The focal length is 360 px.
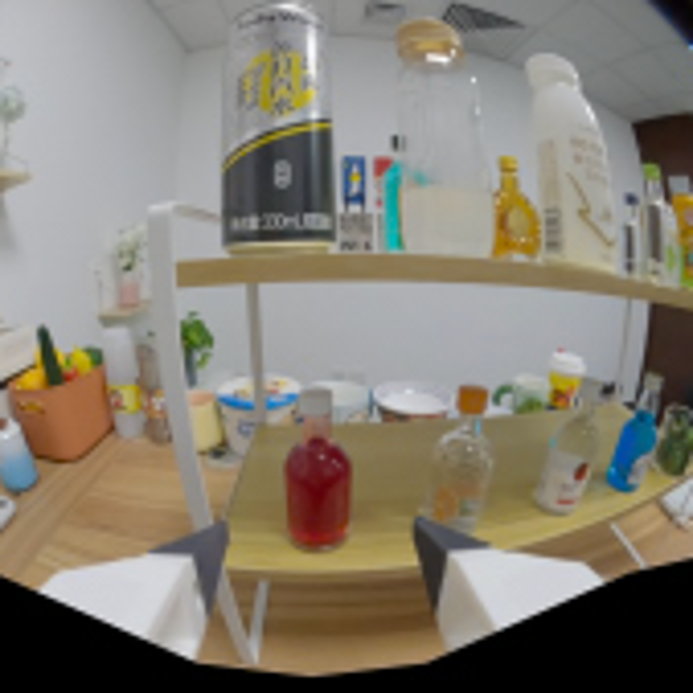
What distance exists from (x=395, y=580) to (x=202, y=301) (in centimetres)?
188.4

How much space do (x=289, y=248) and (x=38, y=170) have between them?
1129 millimetres

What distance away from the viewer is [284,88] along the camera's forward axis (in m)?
0.126

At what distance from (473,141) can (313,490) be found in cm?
19.5

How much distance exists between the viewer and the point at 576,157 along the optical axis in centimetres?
14.7

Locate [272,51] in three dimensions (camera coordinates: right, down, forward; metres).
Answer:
(-0.029, -0.137, 0.119)

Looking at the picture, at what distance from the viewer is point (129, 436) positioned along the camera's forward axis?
1.956 feet

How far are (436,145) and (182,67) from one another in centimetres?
238.9

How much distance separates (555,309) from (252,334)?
7.648ft

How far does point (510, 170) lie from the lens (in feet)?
0.843

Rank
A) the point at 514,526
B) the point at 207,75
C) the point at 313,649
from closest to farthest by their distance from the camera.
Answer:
the point at 514,526 → the point at 313,649 → the point at 207,75

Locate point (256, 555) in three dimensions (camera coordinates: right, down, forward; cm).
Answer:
(-5.1, 12.6, 18.4)

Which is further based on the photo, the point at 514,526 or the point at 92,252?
the point at 92,252

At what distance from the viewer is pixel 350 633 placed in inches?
10.15

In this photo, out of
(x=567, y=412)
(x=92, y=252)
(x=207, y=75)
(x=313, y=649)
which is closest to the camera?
(x=313, y=649)

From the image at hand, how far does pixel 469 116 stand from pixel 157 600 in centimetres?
21.9

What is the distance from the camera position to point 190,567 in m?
0.081

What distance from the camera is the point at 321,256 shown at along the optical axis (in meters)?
0.134

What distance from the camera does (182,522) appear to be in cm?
39.6

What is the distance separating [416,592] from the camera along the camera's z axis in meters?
0.309

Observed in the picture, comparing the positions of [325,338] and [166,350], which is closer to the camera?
[166,350]

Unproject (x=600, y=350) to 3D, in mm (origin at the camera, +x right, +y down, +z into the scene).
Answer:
(1950, 17, 2212)

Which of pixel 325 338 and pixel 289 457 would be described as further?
pixel 325 338
